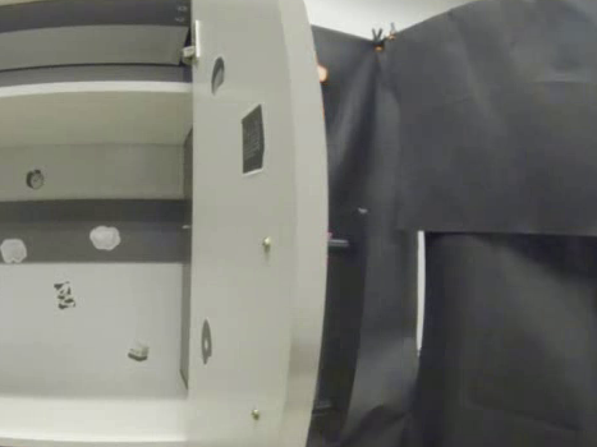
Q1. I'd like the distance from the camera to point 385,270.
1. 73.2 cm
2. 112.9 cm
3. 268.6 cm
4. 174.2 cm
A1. 2. 112.9 cm

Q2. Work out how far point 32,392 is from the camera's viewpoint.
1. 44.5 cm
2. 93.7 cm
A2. 1. 44.5 cm

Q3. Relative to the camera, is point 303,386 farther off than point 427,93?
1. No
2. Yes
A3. 1. No

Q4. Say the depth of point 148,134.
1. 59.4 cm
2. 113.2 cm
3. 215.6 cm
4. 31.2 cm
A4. 1. 59.4 cm

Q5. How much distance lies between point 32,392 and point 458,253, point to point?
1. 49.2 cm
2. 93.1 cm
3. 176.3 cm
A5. 2. 93.1 cm

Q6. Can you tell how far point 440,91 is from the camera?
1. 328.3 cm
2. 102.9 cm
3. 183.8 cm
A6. 2. 102.9 cm

